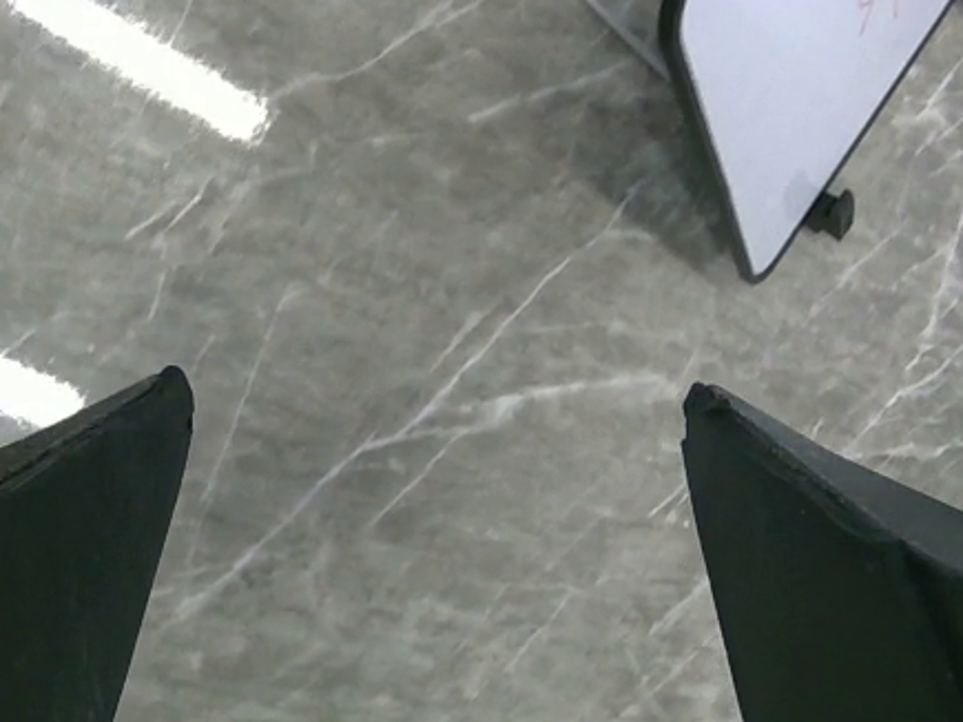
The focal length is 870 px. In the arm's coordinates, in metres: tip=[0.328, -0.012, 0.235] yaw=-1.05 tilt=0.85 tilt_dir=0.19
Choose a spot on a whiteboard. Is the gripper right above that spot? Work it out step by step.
Whiteboard: at (873, 3)
Going straight down, the gripper lands at: (269, 291)
Offset right in the picture ≈ 0.226 m
Offset up in the picture ≈ 0.119 m
Picture right, in the arm's axes = (cos(yaw), sin(yaw)) = (cos(-1.05), sin(-1.05)) = (0.498, -0.867)
Picture up, in the arm's axes = (-sin(yaw), cos(yaw)) = (0.867, 0.498)
Move = offset right × picture right + offset up × picture up = 0.226 × (0.498, -0.867) + 0.119 × (0.867, 0.498) = (0.216, -0.137) m
New position = tip + move = (0.328, -0.012) + (0.216, -0.137) = (0.544, -0.149) m
Length of the move = √(0.216² + (-0.137)²) = 0.256 m
Lined up (within 0.02 m)? 0.256 ≥ 0.02, so no
